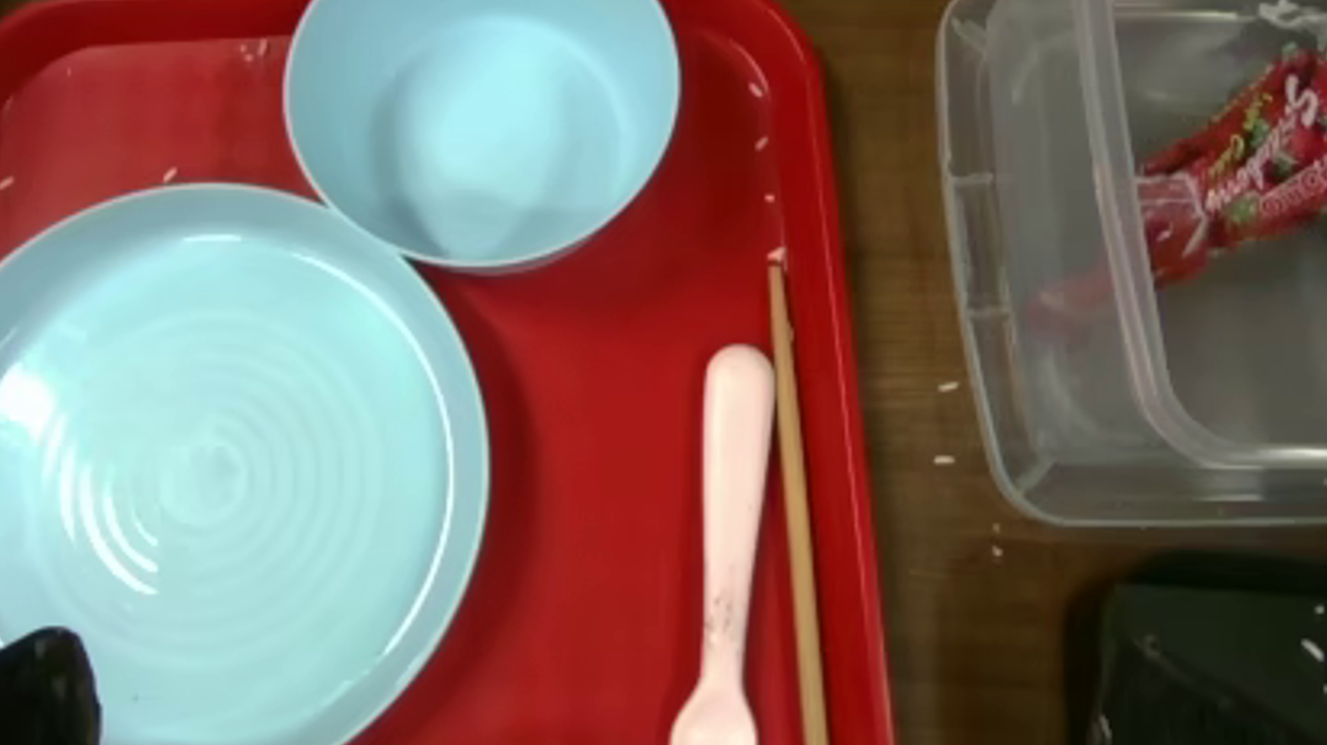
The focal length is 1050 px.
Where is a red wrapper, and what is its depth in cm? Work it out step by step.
Location: (1302, 146)
Endpoints: (1223, 109), (1300, 224)
Apparent span = sqrt((1300 - 1223)^2 + (224 - 109)^2) = 138 px
Real span: about 4.4 cm
Depth = focal length * real span / apparent span = 1050 * 4.4 / 138 = 33.5 cm
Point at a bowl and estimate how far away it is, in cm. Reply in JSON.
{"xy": [483, 59], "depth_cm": 36.2}
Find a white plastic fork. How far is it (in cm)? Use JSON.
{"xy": [711, 727], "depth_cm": 30.2}
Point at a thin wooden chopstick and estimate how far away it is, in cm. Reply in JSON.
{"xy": [775, 271], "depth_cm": 34.1}
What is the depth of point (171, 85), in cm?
36.6
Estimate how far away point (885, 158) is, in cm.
36.0
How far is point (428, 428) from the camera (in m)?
0.325
